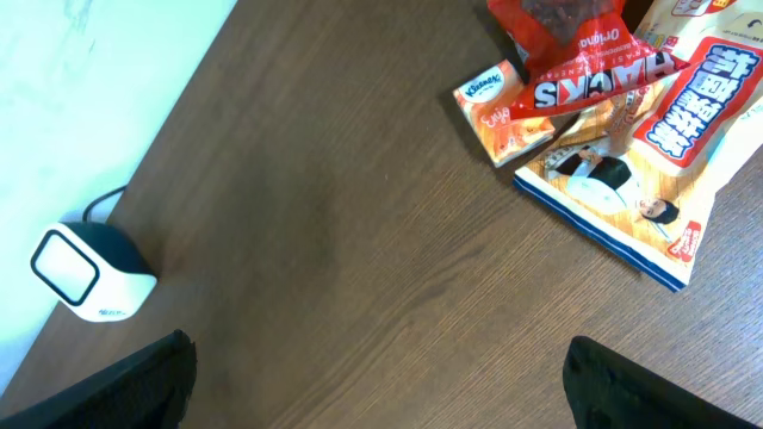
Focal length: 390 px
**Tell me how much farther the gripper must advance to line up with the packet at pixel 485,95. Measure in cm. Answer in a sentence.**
The axial distance from the jaws to the packet at pixel 485,95 is 26.2 centimetres.

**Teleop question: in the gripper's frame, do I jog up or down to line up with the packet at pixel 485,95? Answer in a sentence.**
In gripper coordinates, the vertical direction toward the packet at pixel 485,95 is up.

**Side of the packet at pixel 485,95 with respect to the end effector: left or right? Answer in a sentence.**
To center on the packet at pixel 485,95, the arm must translate right.

